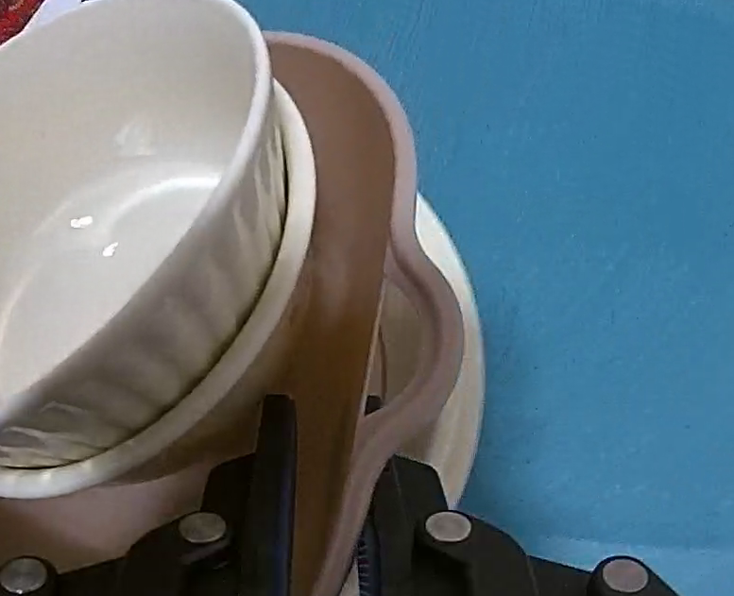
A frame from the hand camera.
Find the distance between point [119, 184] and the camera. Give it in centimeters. ~14.3 centimeters
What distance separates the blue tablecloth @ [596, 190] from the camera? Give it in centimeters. ~23.4 centimeters
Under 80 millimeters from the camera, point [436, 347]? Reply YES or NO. NO
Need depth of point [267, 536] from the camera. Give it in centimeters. ~7.6 centimeters
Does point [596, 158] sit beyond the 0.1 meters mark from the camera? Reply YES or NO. YES
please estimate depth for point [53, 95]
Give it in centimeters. ~12.9 centimeters
